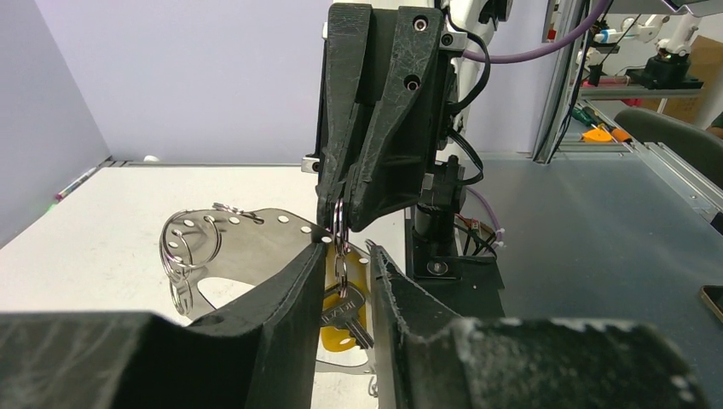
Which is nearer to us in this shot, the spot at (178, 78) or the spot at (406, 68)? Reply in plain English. Of the spot at (178, 78) and the spot at (406, 68), the lower depth value goes to the spot at (406, 68).
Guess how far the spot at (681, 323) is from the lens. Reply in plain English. The spot at (681, 323) appears at a camera distance of 45.9 centimeters.
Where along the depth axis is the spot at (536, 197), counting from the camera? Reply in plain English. The distance from the camera to the spot at (536, 197) is 69.3 centimeters.
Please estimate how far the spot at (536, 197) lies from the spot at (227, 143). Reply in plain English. A string stretched from the spot at (536, 197) to the spot at (227, 143) would measure 69.4 centimeters.
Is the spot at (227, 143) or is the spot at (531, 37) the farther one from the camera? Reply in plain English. Looking at the spot at (227, 143) and the spot at (531, 37), the one further back is the spot at (227, 143).
